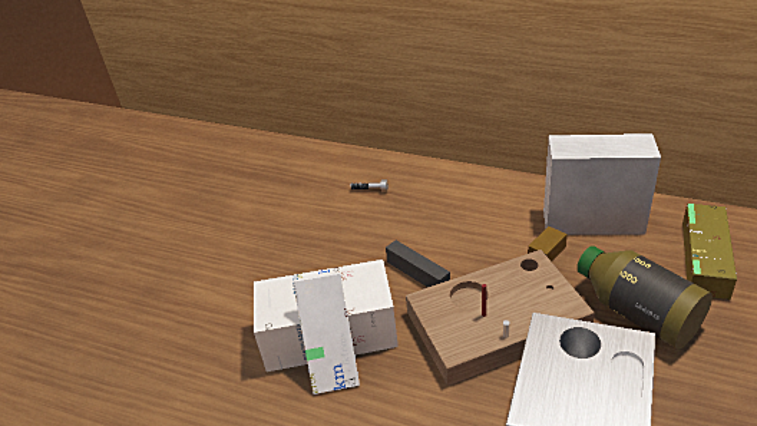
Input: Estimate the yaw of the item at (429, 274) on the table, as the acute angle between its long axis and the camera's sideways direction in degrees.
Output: around 46°
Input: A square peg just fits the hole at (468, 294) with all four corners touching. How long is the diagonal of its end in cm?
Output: around 3.6 cm
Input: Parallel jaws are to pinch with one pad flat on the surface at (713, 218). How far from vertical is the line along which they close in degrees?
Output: around 0°
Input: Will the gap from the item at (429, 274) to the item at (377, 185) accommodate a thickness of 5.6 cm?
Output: yes
